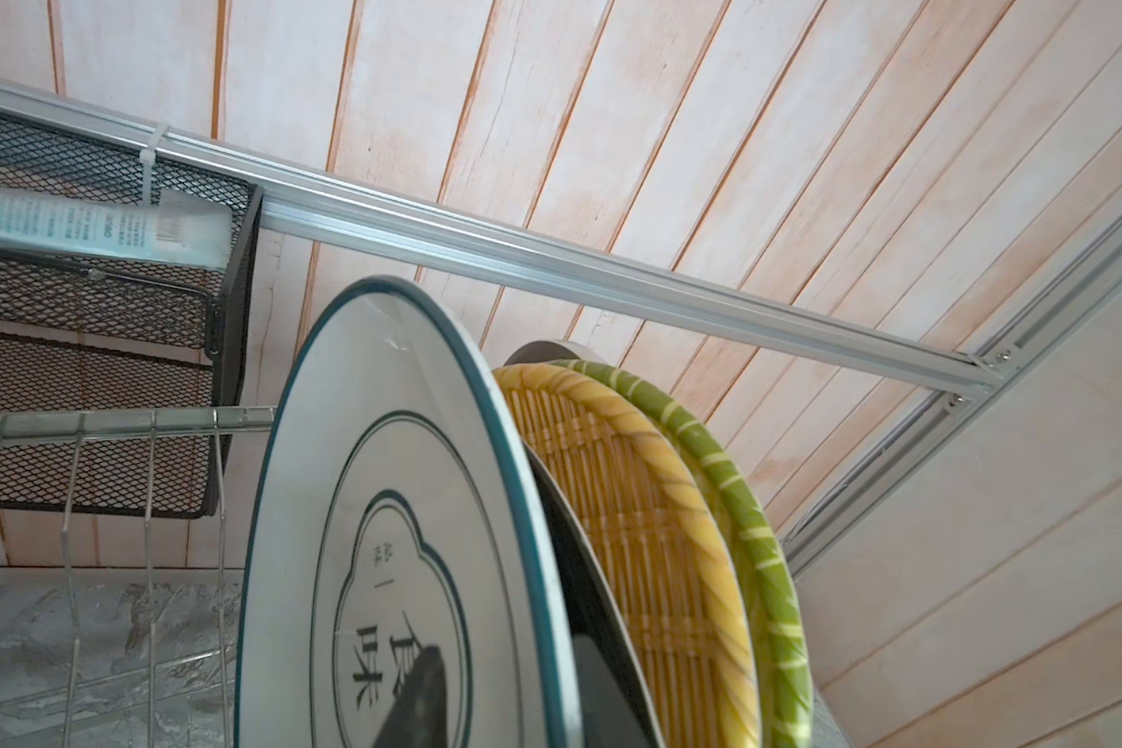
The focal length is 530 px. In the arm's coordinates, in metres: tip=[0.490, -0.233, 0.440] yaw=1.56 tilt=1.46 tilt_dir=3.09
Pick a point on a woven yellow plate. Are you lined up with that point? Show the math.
Woven yellow plate: pixel (692, 676)
Going straight down, the gripper lands at: (492, 686)
Offset right in the picture: about 0.047 m
Offset up in the picture: about 0.011 m
Picture right, in the arm's axes = (cos(yaw), sin(yaw)) = (cos(1.56), sin(1.56)) = (0.011, 1.000)
Picture up, in the arm's axes = (-sin(yaw), cos(yaw)) = (-1.000, 0.011)
Move = offset right * picture right + offset up * picture up = 0.047 * (0.011, 1.000) + 0.011 * (-1.000, 0.011) = (-0.010, 0.047) m
Goal = tip + move = (0.490, -0.233) + (-0.010, 0.047) = (0.480, -0.186) m
Length of the move = sqrt((-0.010)^2 + 0.047^2) = 0.048 m
Lined up (within 0.02 m)? 0.048 >= 0.02, so no
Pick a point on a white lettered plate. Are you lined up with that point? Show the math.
White lettered plate: pixel (401, 550)
Going straight down, the gripper lands at: (492, 686)
Offset right in the picture: about -0.019 m
Offset up in the picture: about 0.033 m
Picture right, in the arm's axes = (cos(yaw), sin(yaw)) = (cos(1.56), sin(1.56)) = (0.011, 1.000)
Picture up, in the arm's axes = (-sin(yaw), cos(yaw)) = (-1.000, 0.011)
Move = offset right * picture right + offset up * picture up = -0.019 * (0.011, 1.000) + 0.033 * (-1.000, 0.011) = (-0.033, -0.019) m
Goal = tip + move = (0.490, -0.233) + (-0.033, -0.019) = (0.457, -0.252) m
Length of the move = sqrt((-0.033)^2 + (-0.019)^2) = 0.038 m
Lined up (within 0.02 m)? 0.038 >= 0.02, so no
